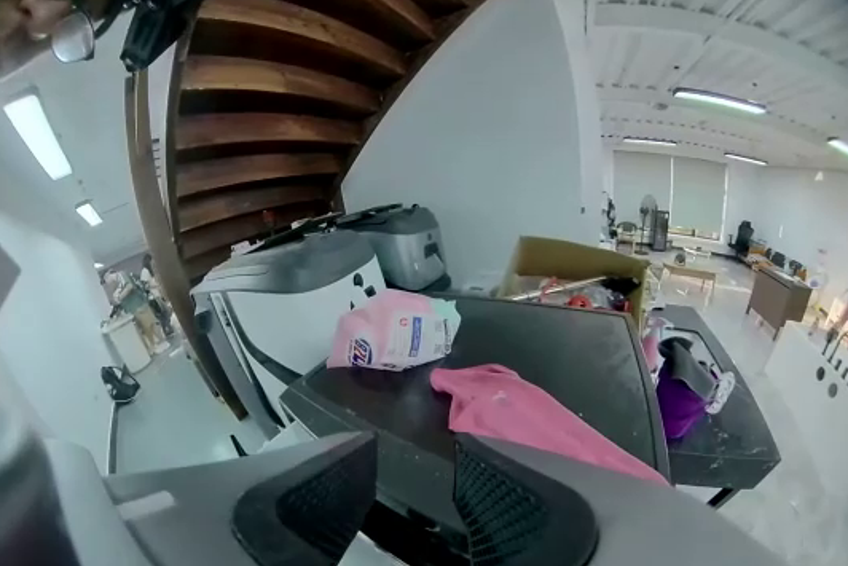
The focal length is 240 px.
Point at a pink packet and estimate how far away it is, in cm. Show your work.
Position in the image: (394, 335)
Opposite edges: (392, 370), (396, 291)
Size in the image = √((396 - 392)² + (370 - 291)²) = 79 px
True size ≈ 13.4 cm
Distance = focal length × true size / size in the image = 240 × 13.4 / 79 = 40.7 cm
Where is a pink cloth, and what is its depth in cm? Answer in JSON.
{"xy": [530, 413], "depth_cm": 28.0}
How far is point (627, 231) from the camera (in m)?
3.872
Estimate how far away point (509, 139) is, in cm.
108.6
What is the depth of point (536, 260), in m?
0.948
